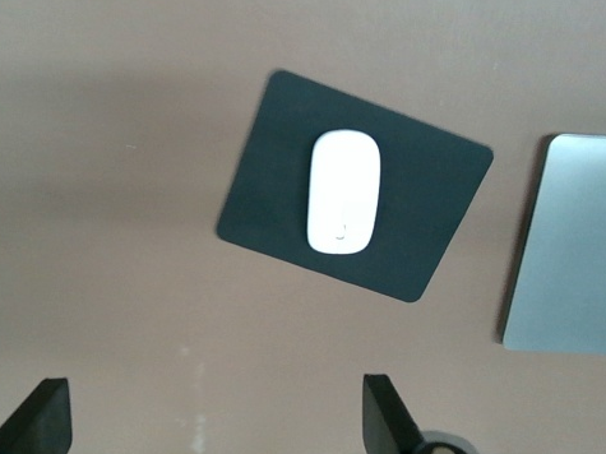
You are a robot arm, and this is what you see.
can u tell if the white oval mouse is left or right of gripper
right
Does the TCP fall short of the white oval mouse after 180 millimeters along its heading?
yes
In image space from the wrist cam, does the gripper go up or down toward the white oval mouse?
up
